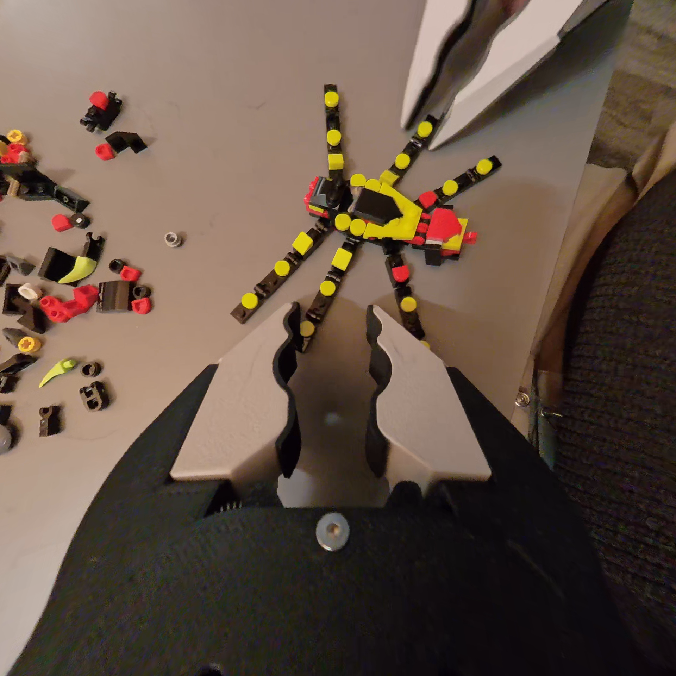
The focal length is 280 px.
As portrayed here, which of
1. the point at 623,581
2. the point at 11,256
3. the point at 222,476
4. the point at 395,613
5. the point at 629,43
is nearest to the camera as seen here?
the point at 395,613

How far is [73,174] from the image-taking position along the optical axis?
16.0 cm

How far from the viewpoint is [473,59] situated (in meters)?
0.185

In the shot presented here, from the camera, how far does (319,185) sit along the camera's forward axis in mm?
149

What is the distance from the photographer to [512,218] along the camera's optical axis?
0.169m

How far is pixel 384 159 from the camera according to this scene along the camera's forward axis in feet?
0.561

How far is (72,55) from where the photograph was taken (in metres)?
0.172

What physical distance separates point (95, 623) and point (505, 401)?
0.545 feet

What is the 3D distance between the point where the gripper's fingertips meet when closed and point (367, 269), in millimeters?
30

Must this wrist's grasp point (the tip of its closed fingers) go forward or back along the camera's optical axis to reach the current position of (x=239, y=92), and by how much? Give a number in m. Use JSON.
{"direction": "forward", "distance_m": 0.021}

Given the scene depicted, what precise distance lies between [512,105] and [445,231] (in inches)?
4.60

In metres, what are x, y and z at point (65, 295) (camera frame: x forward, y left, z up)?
(0.149, 0.143, 0.022)

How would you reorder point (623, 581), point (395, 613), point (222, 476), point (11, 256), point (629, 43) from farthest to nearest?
point (629, 43)
point (11, 256)
point (623, 581)
point (222, 476)
point (395, 613)

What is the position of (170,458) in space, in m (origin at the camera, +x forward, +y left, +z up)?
(0.066, 0.039, -0.028)

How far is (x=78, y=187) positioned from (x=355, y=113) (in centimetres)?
16.6

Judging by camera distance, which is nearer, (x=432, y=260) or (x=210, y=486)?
(x=210, y=486)

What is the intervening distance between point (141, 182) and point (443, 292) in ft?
0.599

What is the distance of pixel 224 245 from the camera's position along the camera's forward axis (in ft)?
0.518

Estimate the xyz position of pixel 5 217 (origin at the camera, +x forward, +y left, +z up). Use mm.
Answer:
(154, 181, 66)

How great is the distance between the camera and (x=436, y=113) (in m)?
0.177

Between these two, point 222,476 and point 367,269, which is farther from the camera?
point 367,269

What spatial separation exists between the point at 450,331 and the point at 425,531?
0.399ft

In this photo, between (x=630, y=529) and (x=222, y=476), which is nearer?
(x=222, y=476)

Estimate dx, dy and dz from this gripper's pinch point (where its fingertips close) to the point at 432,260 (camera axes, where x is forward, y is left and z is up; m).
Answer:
(0.002, -0.052, 0.028)

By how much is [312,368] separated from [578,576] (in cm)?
11.8

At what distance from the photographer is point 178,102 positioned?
0.171 m

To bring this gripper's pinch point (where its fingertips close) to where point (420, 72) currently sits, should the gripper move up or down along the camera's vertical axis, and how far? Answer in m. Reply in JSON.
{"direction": "up", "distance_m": 0.126}
